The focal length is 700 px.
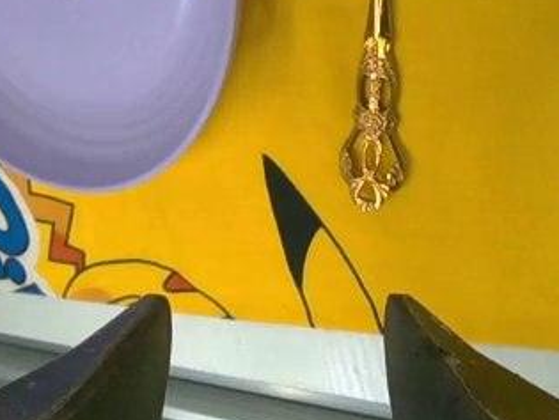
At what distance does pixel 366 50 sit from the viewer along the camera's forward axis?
0.757 ft

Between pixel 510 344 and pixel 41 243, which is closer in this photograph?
pixel 510 344

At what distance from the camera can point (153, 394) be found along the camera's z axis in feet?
0.43

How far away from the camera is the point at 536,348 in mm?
252

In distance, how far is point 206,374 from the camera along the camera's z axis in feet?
1.18

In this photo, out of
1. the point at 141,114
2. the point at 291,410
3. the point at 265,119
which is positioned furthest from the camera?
the point at 291,410

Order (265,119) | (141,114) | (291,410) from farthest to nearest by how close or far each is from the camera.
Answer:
(291,410) → (141,114) → (265,119)

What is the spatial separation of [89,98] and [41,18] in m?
0.04

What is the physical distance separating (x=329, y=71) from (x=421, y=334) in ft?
0.48

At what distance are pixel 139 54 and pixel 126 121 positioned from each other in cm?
3.1

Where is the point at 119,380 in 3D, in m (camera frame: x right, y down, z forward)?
(-0.023, 0.025, 0.102)

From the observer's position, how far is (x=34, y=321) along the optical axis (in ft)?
1.36

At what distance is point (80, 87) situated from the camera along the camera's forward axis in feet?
0.99

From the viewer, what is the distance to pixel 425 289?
26.4cm

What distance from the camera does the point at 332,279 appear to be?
0.933ft

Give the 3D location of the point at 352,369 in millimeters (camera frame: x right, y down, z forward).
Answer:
(32, 70, 304)

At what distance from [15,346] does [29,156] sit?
0.589 ft

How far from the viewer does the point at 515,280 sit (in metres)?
0.24

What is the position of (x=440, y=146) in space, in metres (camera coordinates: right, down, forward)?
(0.055, -0.022, 0.234)

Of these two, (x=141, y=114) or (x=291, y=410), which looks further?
(x=291, y=410)

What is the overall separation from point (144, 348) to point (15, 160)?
219 millimetres

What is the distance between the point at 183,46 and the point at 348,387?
0.537 ft

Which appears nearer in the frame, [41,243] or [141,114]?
[141,114]
